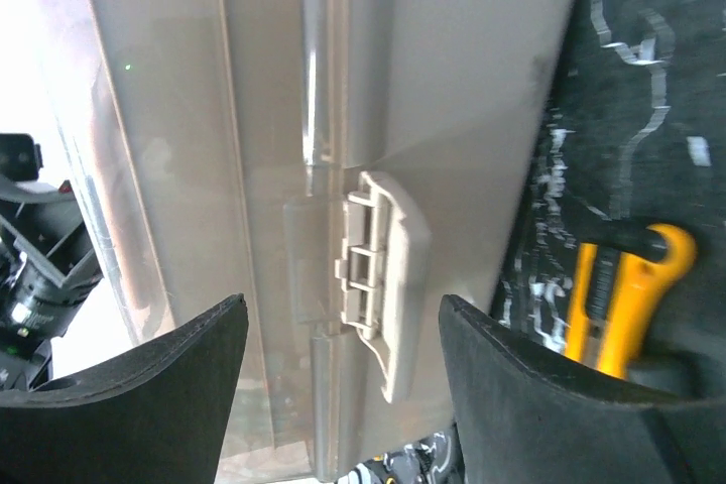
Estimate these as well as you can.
> How far is it, along the gripper's heading, from the fingertips to the latch? Give it in mm. Number only.
36
> Sideways, where's the latch compared to the fingertips? Give it in mm. Number only. Count left as positive.
-23
